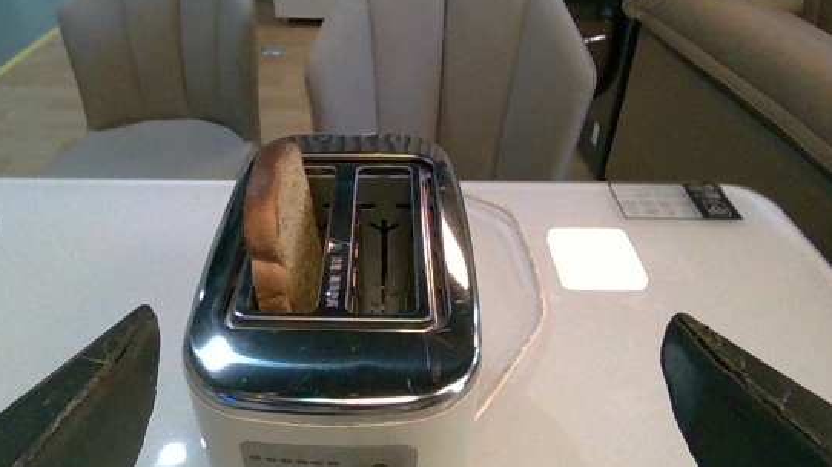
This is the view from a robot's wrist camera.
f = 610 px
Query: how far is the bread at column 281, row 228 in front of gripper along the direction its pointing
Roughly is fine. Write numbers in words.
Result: Twenty centimetres
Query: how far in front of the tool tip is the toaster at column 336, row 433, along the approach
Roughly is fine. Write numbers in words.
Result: Eleven centimetres
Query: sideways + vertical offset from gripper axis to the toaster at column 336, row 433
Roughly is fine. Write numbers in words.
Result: Left two centimetres; down sixteen centimetres
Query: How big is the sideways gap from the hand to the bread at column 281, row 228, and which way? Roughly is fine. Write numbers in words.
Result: Left five centimetres
